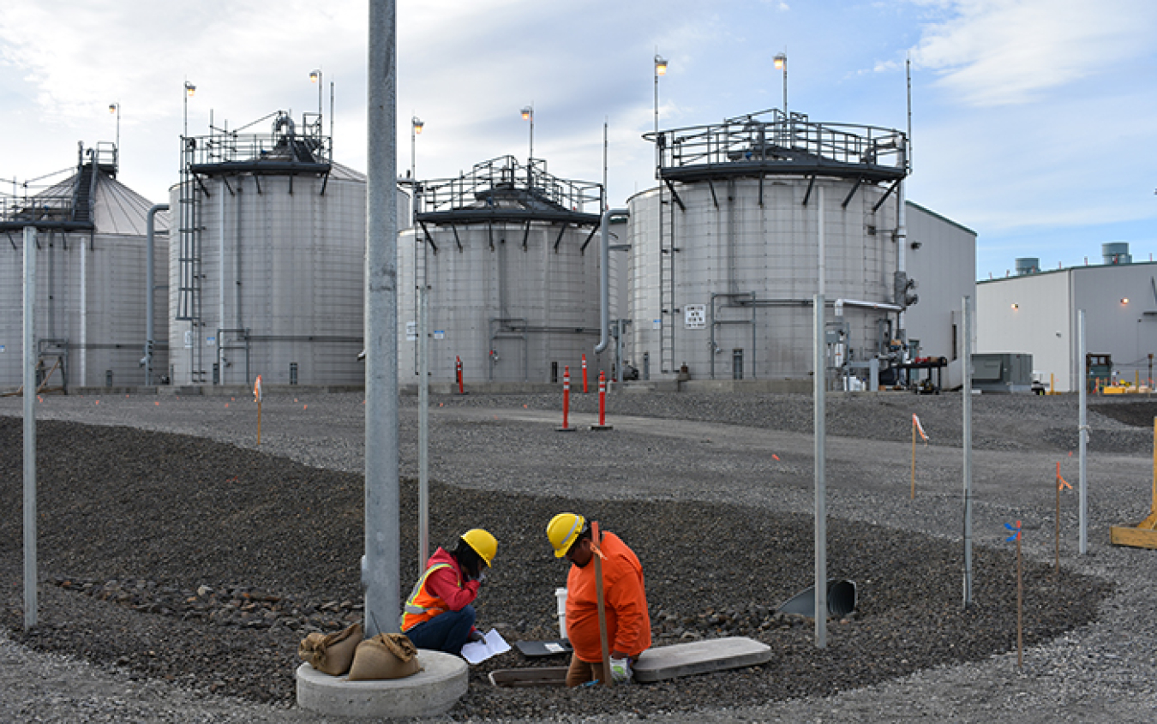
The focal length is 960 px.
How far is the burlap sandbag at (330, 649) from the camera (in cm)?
531.6
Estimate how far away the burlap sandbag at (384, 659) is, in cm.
523.8
